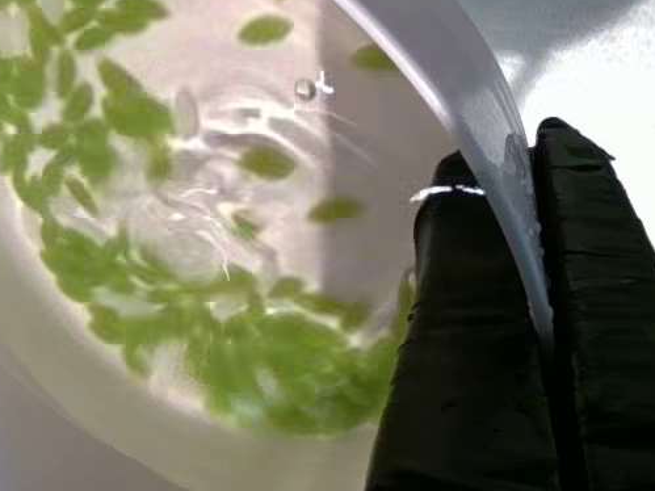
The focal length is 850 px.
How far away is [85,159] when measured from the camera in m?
0.167

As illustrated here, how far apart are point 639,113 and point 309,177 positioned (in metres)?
0.156

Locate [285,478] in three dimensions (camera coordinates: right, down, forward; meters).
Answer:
(-0.007, 0.047, 0.178)

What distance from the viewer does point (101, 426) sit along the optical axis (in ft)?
0.621

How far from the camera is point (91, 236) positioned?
175 mm

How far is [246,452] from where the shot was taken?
181 mm

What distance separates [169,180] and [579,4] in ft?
0.508

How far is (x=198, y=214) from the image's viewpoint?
6.38 inches

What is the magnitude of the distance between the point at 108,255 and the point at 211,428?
41 millimetres

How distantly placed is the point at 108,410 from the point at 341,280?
0.064m

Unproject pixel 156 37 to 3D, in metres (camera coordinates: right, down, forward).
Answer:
(-0.028, -0.036, 0.150)

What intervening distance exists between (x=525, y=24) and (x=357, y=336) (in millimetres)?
148

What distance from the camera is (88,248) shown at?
0.580ft

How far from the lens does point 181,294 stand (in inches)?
6.78

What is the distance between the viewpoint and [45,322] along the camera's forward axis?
18.8 cm

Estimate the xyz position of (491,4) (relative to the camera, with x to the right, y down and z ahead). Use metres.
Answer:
(0.053, -0.078, 0.266)

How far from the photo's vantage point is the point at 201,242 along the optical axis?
16.4 centimetres
